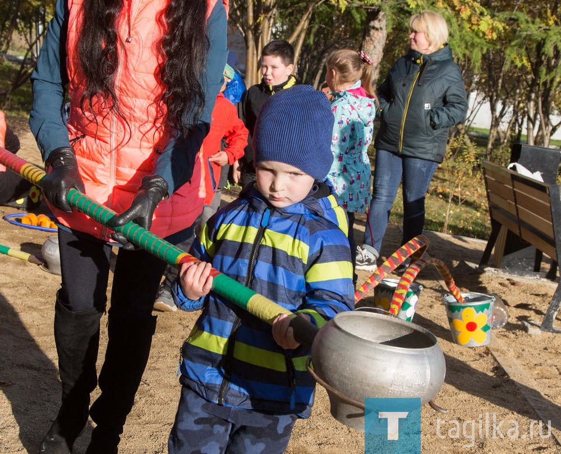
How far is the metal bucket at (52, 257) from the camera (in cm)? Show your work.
Endpoints: (51, 235), (55, 274)
Physical size ≈ 30.1 cm
Size in the image = sqrt((55 - 51)^2 + (274 - 235)^2) = 39 px
Focal length ≈ 630 px
Depth = focal length * physical size / size in the image = 630 * 30.1 / 39 = 486.2 cm
